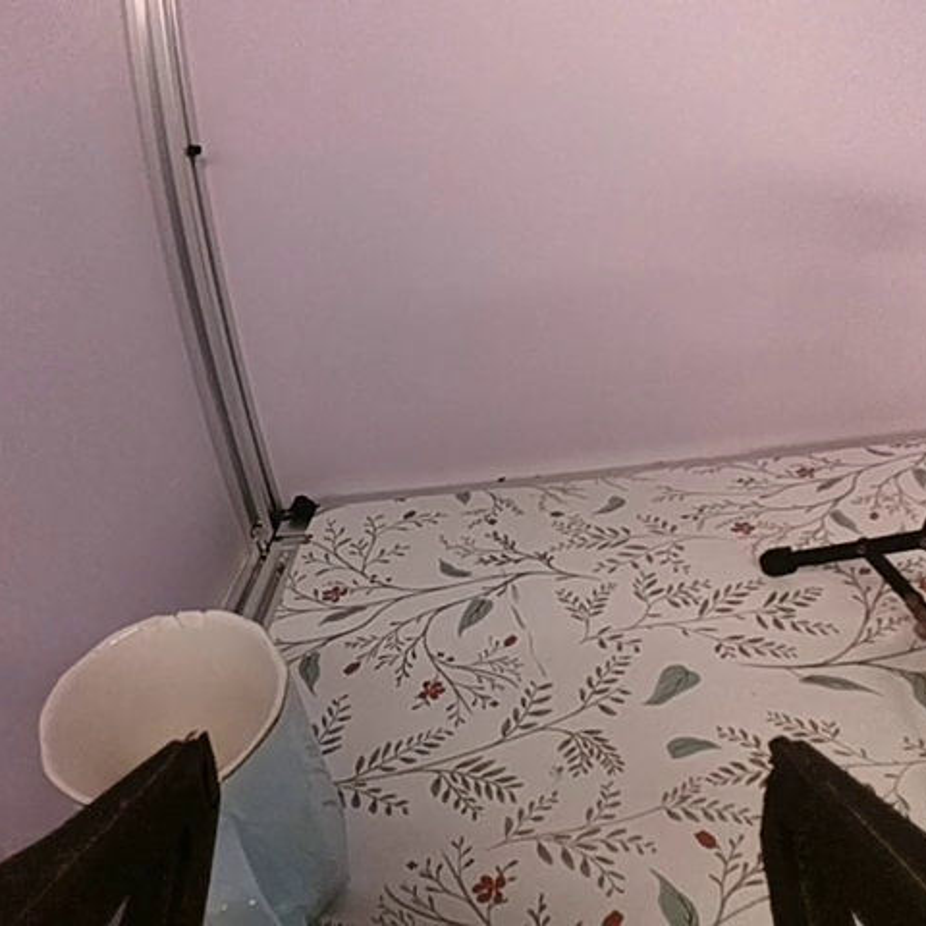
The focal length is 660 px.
<question>If the light blue cup were pushed farther away from the gripper in the camera view, which side of the gripper would it end up on, right or left?
A. left B. right</question>
<answer>A. left</answer>
<question>Counting pixel columns from the left edge, does the light blue cup come after the middle column?
A. no B. yes</question>
<answer>A. no</answer>
